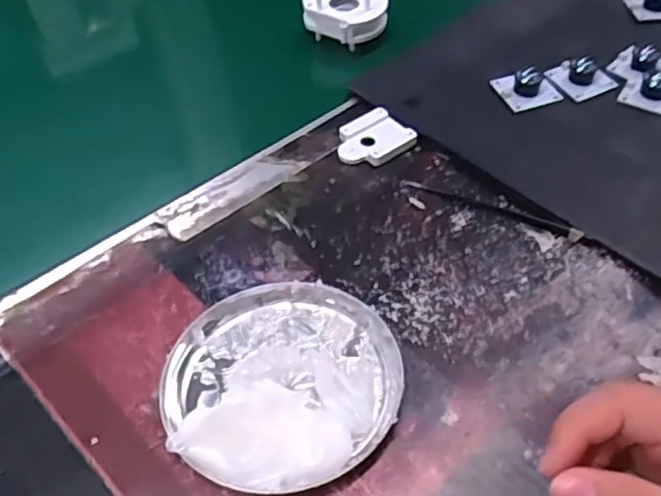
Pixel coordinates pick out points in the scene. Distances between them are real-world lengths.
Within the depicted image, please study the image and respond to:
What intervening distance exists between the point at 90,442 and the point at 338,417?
13.1 centimetres

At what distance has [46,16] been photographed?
2.553 feet

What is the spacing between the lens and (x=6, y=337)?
39.8 cm

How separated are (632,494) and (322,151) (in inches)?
13.67

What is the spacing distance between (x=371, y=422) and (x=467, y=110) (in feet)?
0.901

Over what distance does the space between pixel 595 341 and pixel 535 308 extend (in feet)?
0.134

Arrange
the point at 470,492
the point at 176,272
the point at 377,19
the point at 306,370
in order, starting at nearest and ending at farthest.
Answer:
the point at 470,492 < the point at 306,370 < the point at 176,272 < the point at 377,19

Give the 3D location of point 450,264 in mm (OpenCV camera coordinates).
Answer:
(78, 11, 416)

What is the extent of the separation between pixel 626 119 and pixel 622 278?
161mm

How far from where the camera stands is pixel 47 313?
408 millimetres

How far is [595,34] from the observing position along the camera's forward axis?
57.5 cm

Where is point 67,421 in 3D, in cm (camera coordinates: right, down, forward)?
(-14.1, 9.4, 35.9)

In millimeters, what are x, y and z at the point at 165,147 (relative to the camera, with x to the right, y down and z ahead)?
(-247, -149, 1042)

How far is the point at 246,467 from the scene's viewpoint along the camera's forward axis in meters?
0.318

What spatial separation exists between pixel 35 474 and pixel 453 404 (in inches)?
8.70

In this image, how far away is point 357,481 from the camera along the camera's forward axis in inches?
12.75

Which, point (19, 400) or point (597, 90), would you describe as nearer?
point (19, 400)

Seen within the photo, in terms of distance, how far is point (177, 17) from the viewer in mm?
949

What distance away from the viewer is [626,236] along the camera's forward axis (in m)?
0.418

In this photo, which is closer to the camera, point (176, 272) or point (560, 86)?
point (176, 272)

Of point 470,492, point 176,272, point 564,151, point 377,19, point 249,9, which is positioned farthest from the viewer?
point 249,9

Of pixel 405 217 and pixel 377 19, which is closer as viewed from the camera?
pixel 405 217

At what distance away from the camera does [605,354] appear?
360mm
